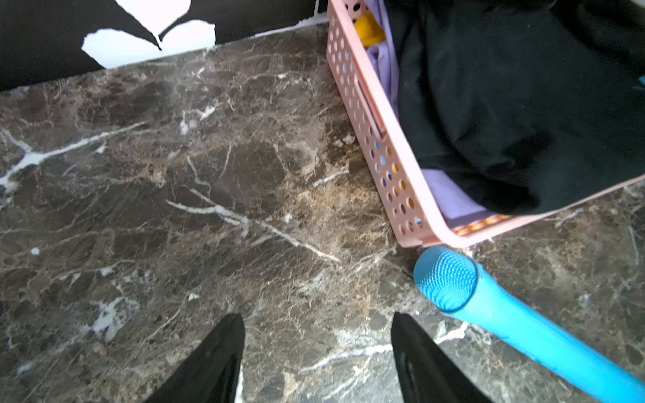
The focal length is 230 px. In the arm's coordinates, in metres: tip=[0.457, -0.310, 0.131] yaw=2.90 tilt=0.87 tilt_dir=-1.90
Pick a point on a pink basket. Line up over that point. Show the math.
Pink basket: at (393, 185)
Where the gripper would land: (303, 309)
Error right in the picture ≈ 0.075 m
Error up in the picture ≈ 0.095 m
Picture right, in the arm's axes = (cos(yaw), sin(yaw)) = (cos(2.90), sin(2.90)) = (-0.971, 0.239)
Picture up, in the arm's axes = (-sin(yaw), cos(yaw)) = (-0.239, -0.971)
Move = error right × picture right + error up × picture up = 0.075 × (-0.971, 0.239) + 0.095 × (-0.239, -0.971) = (-0.096, -0.074) m
New position = tip + move = (0.457, -0.310) + (-0.096, -0.074) = (0.361, -0.384) m
Length of the move = √((-0.096)² + (-0.074)²) = 0.121 m
Already lined up (within 0.02 m)? 0.121 ≥ 0.02, so no
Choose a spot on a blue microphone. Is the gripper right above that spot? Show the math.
Blue microphone: at (453, 280)
Where the gripper would land: (303, 309)
Error right in the picture ≈ 0.111 m
Error up in the picture ≈ 0.020 m
Picture right, in the arm's axes = (cos(yaw), sin(yaw)) = (cos(2.90), sin(2.90)) = (-0.971, 0.239)
Picture up, in the arm's axes = (-sin(yaw), cos(yaw)) = (-0.239, -0.971)
Move = error right × picture right + error up × picture up = 0.111 × (-0.971, 0.239) + 0.020 × (-0.239, -0.971) = (-0.113, 0.007) m
New position = tip + move = (0.457, -0.310) + (-0.113, 0.007) = (0.344, -0.303) m
Length of the move = √((-0.113)² + 0.007²) = 0.113 m
Lined up (within 0.02 m)? 0.113 ≥ 0.02, so no
